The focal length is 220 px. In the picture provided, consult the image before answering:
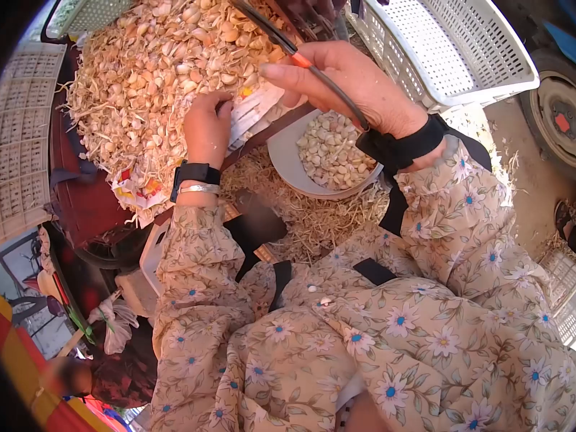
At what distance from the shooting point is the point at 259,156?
26.82 inches

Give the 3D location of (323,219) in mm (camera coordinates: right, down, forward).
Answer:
(109, 10, 674)

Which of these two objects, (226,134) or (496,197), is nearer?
(496,197)

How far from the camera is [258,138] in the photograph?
1.118 feet

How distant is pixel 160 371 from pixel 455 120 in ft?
2.995

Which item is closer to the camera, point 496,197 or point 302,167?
point 496,197

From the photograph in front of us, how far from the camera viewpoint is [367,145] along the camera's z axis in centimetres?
23.7

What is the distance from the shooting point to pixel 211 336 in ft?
0.621

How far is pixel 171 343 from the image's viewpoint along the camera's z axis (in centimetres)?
18.1

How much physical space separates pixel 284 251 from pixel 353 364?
649 mm

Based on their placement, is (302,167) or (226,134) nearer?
(226,134)

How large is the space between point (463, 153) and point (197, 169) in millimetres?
293

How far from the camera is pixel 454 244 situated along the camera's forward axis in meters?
0.161

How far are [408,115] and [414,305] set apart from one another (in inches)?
6.18

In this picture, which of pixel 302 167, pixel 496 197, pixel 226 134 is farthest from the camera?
pixel 302 167

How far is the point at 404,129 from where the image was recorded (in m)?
0.147

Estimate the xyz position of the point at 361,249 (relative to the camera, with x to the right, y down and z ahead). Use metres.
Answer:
(0.120, 0.054, 0.345)

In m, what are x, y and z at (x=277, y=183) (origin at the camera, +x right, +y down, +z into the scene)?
(-0.032, -0.100, 0.680)

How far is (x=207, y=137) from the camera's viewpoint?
0.258 m

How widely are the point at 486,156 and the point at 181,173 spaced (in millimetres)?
412

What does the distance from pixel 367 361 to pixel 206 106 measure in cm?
32.8

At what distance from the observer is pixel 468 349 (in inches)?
3.89

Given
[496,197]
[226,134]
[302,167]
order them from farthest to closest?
[302,167], [226,134], [496,197]
